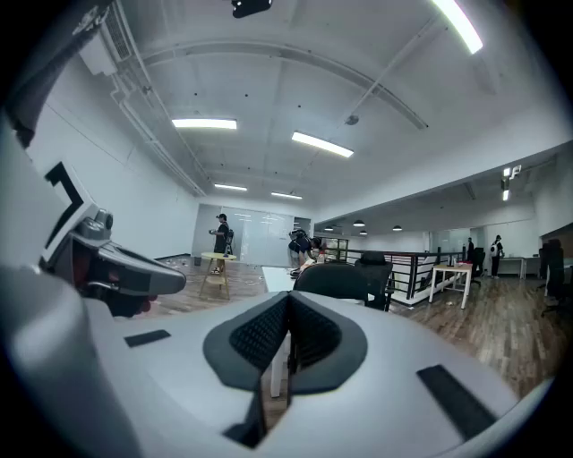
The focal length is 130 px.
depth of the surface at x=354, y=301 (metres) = 0.658
